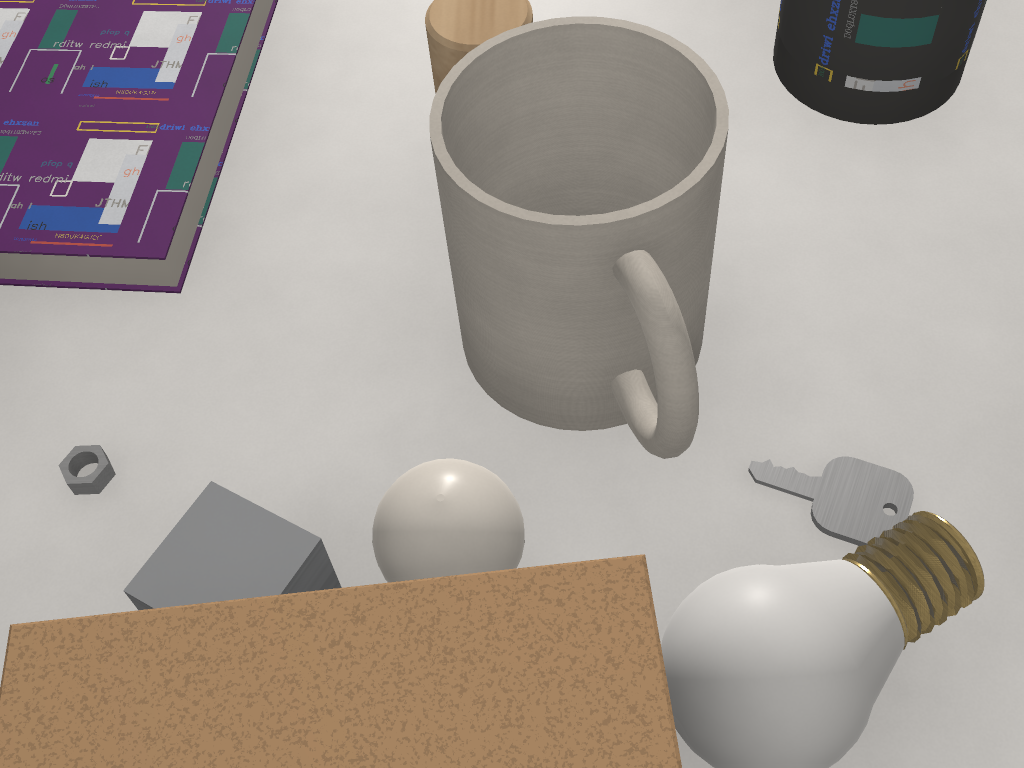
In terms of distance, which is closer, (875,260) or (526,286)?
(526,286)

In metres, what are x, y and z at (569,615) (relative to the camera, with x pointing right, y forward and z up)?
(0.011, 0.226, -0.044)

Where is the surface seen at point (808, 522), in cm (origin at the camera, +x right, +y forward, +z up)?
(8.2, 32.9, -3.8)

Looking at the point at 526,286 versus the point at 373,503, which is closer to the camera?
the point at 526,286

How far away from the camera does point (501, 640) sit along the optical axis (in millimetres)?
223

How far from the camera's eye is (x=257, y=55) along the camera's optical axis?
453mm

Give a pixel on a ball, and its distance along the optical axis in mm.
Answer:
(447, 523), 292 mm

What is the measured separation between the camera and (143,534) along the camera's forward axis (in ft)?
1.114

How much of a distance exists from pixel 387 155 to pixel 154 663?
23.8 centimetres

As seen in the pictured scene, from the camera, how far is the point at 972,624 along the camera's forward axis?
12.20 inches

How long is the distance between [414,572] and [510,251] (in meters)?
0.083

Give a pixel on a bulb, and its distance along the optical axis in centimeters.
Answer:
[808,644], 25.8 centimeters

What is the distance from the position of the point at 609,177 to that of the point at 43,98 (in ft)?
0.682

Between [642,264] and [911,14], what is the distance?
160 mm

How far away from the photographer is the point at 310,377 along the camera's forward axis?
367mm

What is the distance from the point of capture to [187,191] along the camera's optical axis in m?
0.391

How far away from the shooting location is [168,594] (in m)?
0.290

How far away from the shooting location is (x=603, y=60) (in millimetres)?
326

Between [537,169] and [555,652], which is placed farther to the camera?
[537,169]
